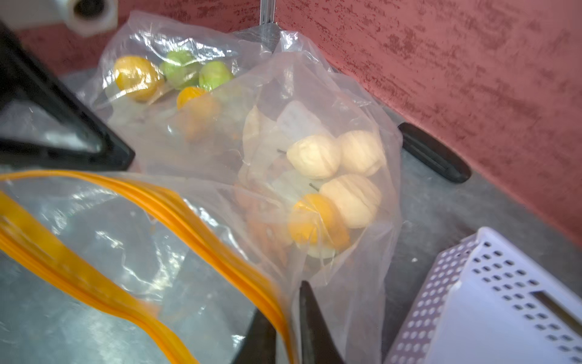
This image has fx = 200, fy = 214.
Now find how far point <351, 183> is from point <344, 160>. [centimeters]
It comes to 3.9 centimeters.
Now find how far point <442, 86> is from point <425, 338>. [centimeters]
It comes to 45.9 centimeters.
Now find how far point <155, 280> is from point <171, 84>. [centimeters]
It comes to 31.6 centimeters.
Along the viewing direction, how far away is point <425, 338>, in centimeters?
Somewhere near 20.7 centimeters.
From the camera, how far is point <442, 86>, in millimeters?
Maybe 444 millimeters.
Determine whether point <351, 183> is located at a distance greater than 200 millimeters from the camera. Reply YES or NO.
YES
